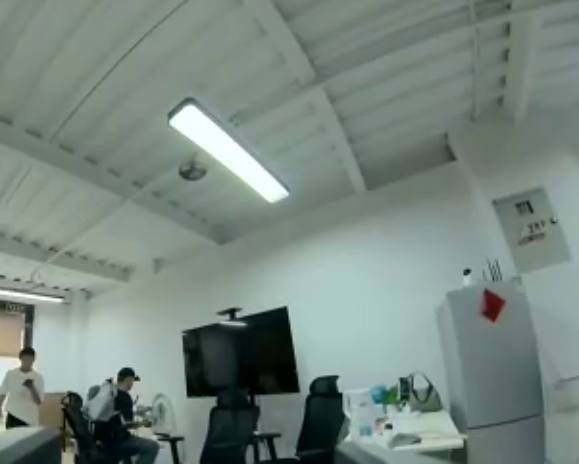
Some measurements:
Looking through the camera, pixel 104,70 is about 158.7 cm away.
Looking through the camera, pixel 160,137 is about 221.2 cm away.
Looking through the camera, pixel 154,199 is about 274.7 cm away.
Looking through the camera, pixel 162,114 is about 204.8 cm away.
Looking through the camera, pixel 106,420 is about 180.5 cm away.
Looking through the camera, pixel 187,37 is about 164.2 cm away.
